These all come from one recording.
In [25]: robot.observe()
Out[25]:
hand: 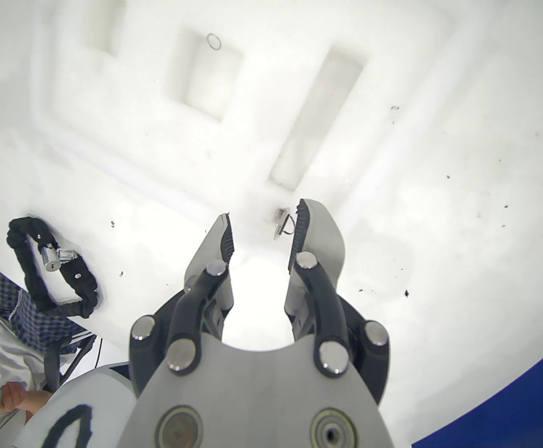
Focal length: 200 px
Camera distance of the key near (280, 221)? 15.7 cm.
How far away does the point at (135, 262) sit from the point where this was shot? 26.9 cm.
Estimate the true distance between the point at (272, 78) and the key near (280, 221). 9.7 cm.
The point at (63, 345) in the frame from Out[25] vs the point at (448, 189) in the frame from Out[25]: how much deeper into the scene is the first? 42.3 cm.
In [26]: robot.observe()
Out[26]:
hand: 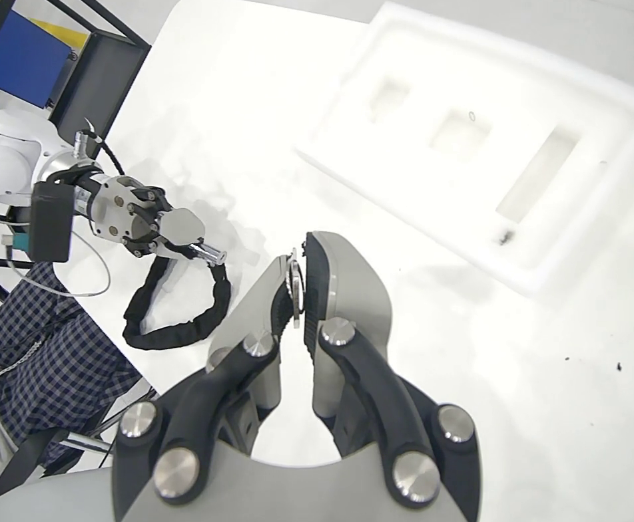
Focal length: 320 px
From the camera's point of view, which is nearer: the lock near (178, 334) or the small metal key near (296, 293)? The small metal key.
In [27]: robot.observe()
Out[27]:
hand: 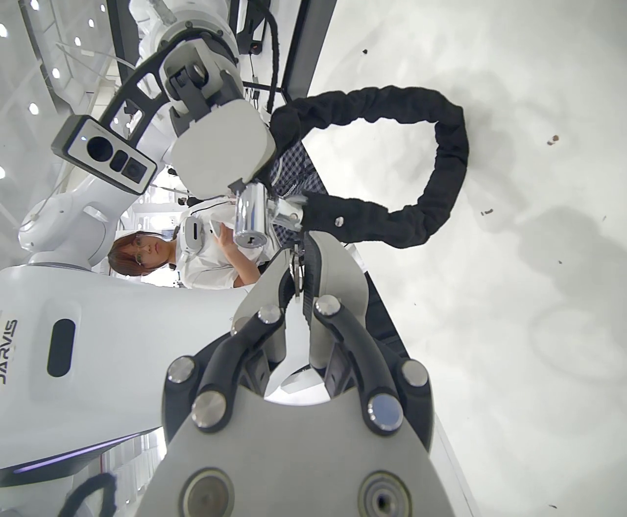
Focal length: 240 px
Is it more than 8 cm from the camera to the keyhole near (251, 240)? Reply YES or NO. YES.
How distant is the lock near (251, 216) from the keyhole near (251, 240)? 1.3 cm.
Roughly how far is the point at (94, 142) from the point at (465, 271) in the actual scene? 36.8 cm.
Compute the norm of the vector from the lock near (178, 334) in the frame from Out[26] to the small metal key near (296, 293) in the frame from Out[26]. 39.1 cm.
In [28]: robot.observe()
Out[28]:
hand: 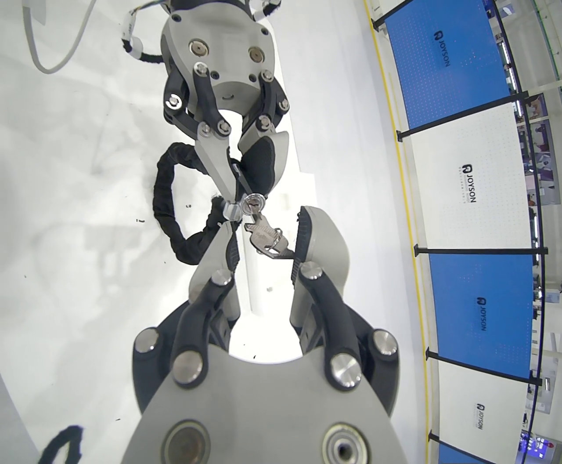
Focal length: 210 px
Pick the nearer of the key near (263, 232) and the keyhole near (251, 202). The key.
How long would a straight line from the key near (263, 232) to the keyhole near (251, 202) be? 3.0 cm.
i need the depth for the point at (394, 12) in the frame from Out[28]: 239.5 cm.
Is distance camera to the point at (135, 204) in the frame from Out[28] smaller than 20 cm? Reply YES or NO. NO.
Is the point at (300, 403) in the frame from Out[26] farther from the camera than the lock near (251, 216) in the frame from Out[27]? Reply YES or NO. YES.
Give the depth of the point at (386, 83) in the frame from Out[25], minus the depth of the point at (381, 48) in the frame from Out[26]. -24.7 cm.
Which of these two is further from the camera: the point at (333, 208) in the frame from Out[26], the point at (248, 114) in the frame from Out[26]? The point at (248, 114) in the frame from Out[26].
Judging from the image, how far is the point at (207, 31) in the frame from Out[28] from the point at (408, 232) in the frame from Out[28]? 289.8 cm.
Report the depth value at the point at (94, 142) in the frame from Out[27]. 16.3 cm.
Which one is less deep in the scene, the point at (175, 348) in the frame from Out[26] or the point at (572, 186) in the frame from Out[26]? The point at (572, 186) in the frame from Out[26].
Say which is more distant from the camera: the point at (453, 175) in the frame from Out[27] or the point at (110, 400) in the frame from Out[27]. The point at (110, 400) in the frame from Out[27].
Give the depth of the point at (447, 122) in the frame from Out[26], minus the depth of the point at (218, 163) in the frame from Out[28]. 18.7 cm.
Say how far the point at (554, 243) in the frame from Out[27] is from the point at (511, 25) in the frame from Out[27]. 20.3 cm.
